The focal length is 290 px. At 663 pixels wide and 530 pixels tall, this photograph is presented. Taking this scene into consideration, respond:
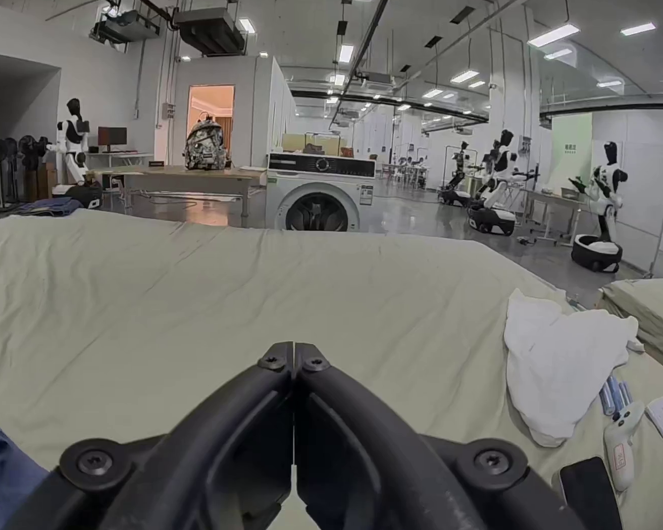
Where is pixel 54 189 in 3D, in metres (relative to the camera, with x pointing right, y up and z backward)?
(-3.637, 0.847, -2.474)

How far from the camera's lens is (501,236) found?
3.844 meters

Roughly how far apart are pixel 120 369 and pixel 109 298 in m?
0.203

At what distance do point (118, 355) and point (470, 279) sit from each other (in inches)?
30.60

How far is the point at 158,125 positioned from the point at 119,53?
193.8 cm

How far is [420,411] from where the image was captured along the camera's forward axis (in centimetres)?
32.9

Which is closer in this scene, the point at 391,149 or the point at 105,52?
the point at 105,52

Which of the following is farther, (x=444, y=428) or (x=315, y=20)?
(x=315, y=20)

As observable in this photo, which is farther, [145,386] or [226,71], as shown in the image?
[226,71]

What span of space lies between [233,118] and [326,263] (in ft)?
20.272

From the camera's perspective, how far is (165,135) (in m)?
5.171

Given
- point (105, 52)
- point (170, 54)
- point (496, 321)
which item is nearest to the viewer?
point (496, 321)

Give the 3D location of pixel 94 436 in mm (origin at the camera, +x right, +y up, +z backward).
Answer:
(-242, -203, -206)

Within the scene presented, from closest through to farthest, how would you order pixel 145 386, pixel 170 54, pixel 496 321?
pixel 145 386 < pixel 496 321 < pixel 170 54

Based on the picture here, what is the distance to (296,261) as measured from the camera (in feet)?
2.419

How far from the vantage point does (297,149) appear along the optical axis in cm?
703.3

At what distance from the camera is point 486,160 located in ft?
15.098

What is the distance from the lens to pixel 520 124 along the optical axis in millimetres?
5086

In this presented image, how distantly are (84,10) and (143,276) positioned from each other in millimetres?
7015

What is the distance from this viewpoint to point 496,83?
5.123 metres

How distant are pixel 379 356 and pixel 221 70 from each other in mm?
6917

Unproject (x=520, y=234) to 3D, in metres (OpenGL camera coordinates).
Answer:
(3.048, 0.359, -4.015)

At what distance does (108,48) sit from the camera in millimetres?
3324
